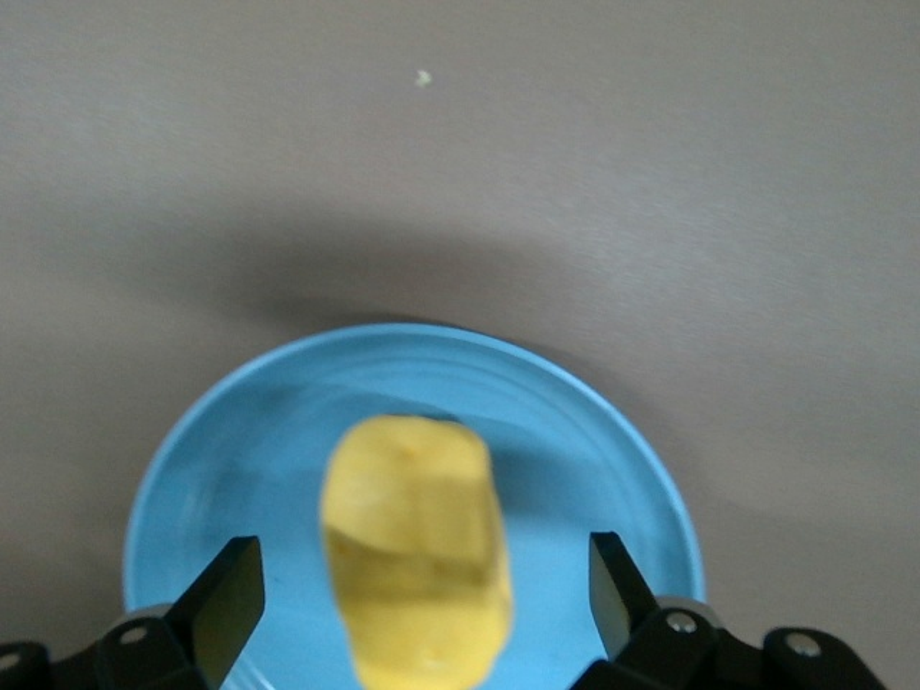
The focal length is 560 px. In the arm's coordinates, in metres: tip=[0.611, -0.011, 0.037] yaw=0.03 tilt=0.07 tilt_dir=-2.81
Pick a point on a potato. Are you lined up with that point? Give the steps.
Potato: at (419, 552)
Where the gripper would land: (426, 549)
Offset right in the picture ≈ -0.002 m
Offset up in the picture ≈ 0.002 m
Picture right, in the arm's axes = (cos(yaw), sin(yaw)) = (cos(0.03), sin(0.03)) = (1.000, 0.030)
Picture up, in the arm's axes = (-sin(yaw), cos(yaw)) = (-0.030, 1.000)
Move = offset right × picture right + offset up × picture up = -0.002 × (1.000, 0.030) + 0.002 × (-0.030, 1.000) = (-0.002, 0.002) m
New position = tip + move = (0.611, -0.011) + (-0.002, 0.002) = (0.609, -0.009) m
Length of the move = √((-0.002)² + 0.002²) = 0.003 m
Lined up (within 0.02 m)? 0.003 < 0.02, so yes
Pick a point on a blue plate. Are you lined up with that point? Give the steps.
Blue plate: at (575, 433)
Where the gripper would land: (426, 549)
Offset right in the picture ≈ 0.047 m
Offset up in the picture ≈ 0.026 m
Picture right, in the arm's axes = (cos(yaw), sin(yaw)) = (cos(0.03), sin(0.03)) = (1.000, 0.030)
Picture up, in the arm's axes = (-sin(yaw), cos(yaw)) = (-0.030, 1.000)
Move = offset right × picture right + offset up × picture up = 0.047 × (1.000, 0.030) + 0.026 × (-0.030, 1.000) = (0.046, 0.027) m
New position = tip + move = (0.611, -0.011) + (0.046, 0.027) = (0.657, 0.016) m
Length of the move = √(0.046² + 0.027²) = 0.053 m
Lined up (within 0.02 m)? 0.053 ≥ 0.02, so no
